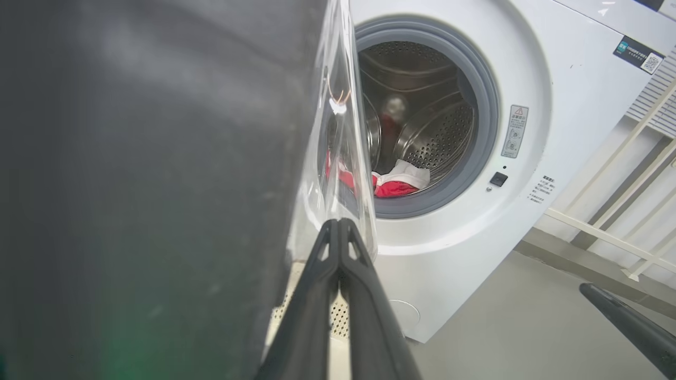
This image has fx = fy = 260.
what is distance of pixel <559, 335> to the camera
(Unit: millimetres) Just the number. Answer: 828
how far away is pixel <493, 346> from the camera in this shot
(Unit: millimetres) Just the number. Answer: 718
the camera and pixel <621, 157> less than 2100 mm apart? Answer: Yes
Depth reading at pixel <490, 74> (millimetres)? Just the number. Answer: 381
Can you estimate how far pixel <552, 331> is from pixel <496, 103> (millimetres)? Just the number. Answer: 897
